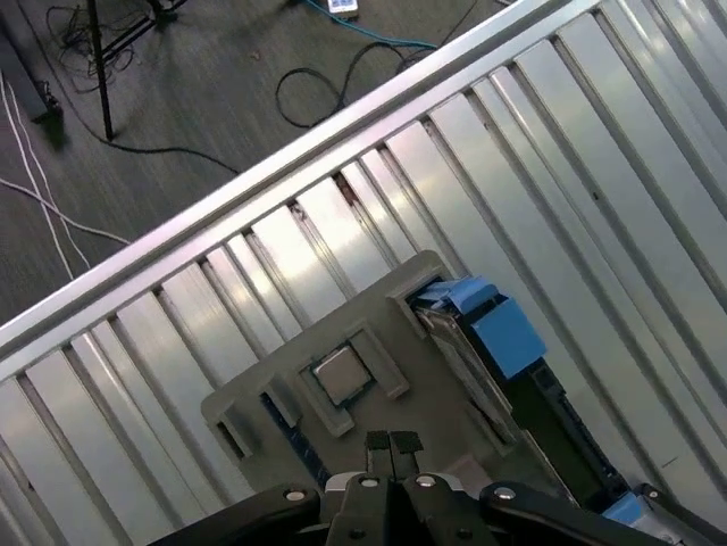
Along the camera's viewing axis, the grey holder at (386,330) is 12.9 in out.
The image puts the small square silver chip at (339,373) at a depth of 12.5 in.
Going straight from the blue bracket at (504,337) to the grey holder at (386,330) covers 6.1 in.
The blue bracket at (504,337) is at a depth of 7.0 in.
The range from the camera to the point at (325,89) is 47.2 in.
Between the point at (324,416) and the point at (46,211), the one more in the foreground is the point at (324,416).
